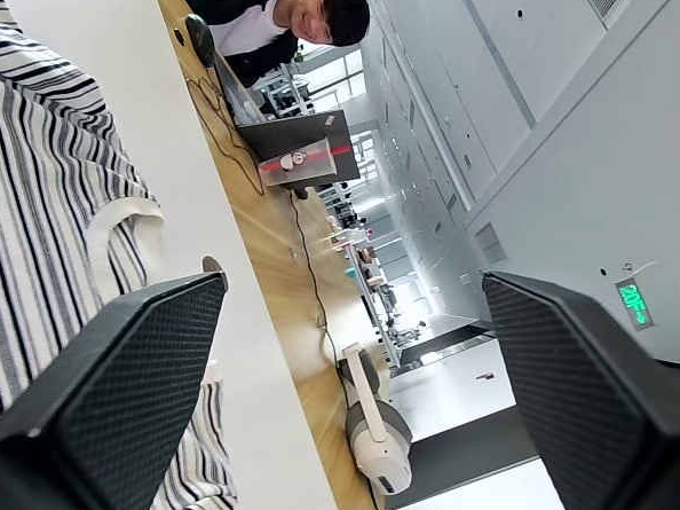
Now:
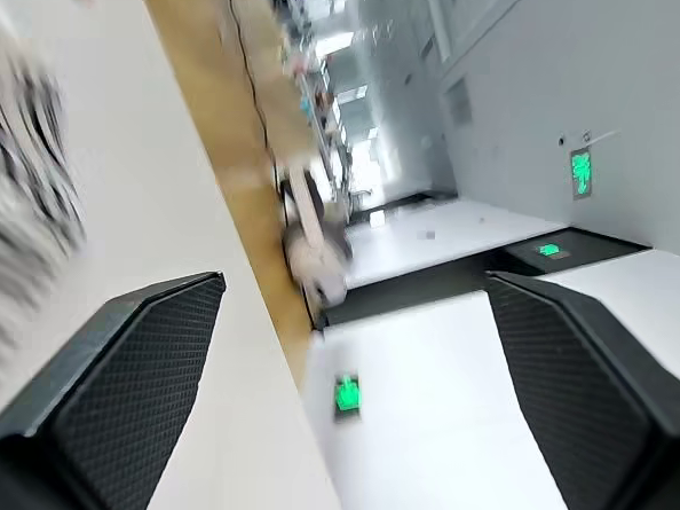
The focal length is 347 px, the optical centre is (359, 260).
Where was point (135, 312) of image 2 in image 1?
on the gripper
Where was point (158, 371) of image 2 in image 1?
on the gripper
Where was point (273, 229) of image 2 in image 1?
[337, 418]
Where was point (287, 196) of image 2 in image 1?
[346, 377]
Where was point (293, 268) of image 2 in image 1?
[358, 460]
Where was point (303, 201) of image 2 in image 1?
[362, 385]
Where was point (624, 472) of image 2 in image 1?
on the gripper
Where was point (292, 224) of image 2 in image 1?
[353, 407]
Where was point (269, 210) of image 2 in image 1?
[333, 398]
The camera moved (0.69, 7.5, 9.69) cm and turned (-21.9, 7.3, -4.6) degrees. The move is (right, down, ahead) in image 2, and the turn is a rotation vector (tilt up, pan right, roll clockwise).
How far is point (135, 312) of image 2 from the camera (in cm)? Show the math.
Match in image 1: it moves with the camera, so can't triangulate
Estimated depth ≈ 6.7 cm
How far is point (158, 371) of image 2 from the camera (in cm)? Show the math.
Match in image 1: it moves with the camera, so can't triangulate
Estimated depth ≈ 7.1 cm
